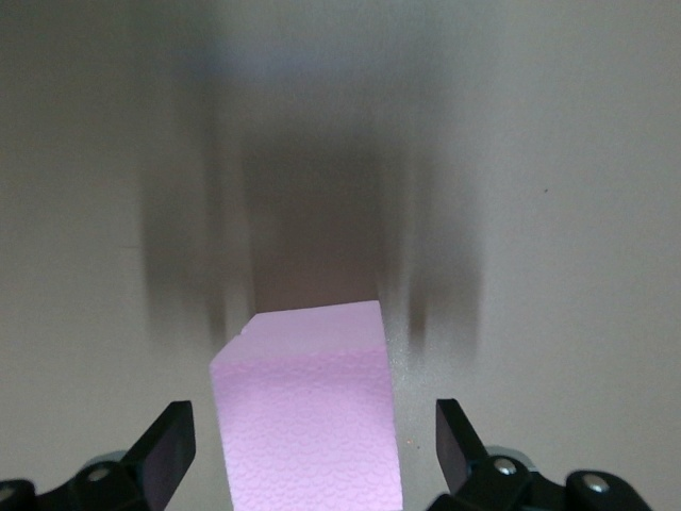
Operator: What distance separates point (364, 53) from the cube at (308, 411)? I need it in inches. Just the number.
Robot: 5.7
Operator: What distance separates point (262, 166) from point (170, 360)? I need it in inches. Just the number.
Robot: 4.1
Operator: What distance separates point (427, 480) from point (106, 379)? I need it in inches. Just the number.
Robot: 6.6
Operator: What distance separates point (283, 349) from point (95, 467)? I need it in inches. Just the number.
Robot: 2.4
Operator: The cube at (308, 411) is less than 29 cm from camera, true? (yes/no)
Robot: Yes
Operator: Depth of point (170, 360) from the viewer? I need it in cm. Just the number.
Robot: 19.9
